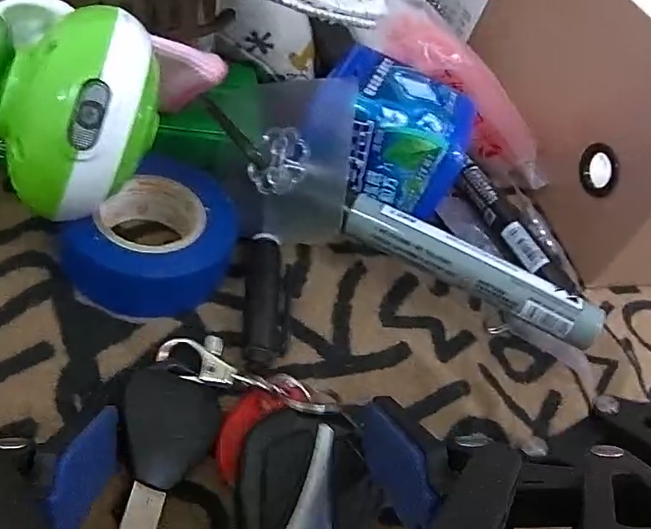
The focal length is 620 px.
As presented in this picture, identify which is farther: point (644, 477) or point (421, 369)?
point (421, 369)

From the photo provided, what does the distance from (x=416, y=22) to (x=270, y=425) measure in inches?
7.52

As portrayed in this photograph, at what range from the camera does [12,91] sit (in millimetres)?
141

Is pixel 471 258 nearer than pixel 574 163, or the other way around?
pixel 471 258

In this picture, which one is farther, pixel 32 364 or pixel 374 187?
pixel 374 187

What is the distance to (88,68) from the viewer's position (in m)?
0.136

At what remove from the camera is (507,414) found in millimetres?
209

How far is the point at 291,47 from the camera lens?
0.269m

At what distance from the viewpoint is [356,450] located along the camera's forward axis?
13.4cm

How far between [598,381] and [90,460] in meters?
0.206

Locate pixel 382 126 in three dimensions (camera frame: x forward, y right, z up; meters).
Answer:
(0.213, 0.020, 0.048)

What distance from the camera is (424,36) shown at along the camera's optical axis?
0.814ft

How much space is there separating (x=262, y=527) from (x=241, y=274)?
0.105 metres

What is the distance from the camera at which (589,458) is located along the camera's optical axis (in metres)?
0.097

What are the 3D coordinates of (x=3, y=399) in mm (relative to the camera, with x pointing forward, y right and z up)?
(149, -85, -37)

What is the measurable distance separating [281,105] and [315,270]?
0.197ft

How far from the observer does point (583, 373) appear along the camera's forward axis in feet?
0.782

